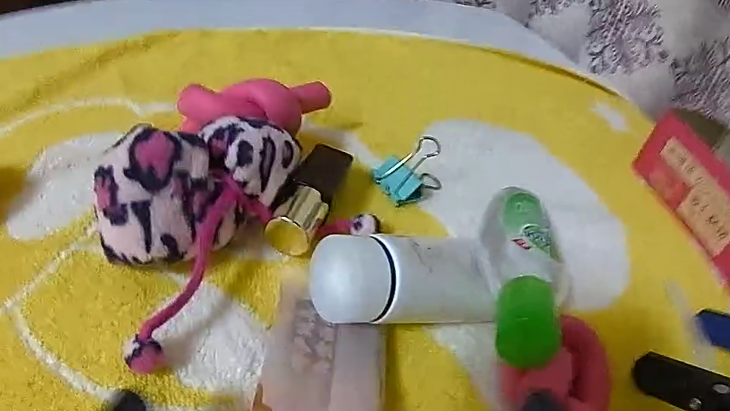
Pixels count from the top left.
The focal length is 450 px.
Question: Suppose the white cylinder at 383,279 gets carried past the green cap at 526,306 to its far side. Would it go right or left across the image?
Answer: right

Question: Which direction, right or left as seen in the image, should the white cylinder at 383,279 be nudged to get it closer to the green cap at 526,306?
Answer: right

